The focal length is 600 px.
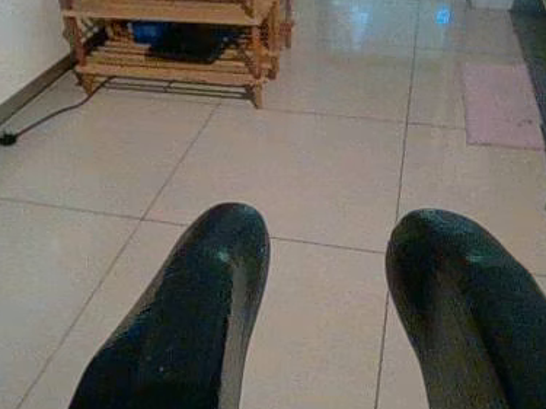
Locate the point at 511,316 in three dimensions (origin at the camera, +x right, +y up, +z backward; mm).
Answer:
(27, -13, -68)

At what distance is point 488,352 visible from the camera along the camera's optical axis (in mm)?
66

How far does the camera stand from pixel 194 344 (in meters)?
0.06

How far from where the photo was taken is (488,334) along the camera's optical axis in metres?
0.07

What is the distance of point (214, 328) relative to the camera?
0.07m

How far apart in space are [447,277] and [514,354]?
0.062 feet

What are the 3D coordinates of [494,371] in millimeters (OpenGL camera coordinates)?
(24, -18, -63)

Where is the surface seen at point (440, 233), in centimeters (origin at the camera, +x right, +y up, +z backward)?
(2.5, -0.4, -8.7)

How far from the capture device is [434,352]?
0.287 feet

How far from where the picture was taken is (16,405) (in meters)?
0.93

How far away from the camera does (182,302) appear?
0.231ft

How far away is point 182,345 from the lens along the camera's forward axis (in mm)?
64

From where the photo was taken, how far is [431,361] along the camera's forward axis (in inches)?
3.49
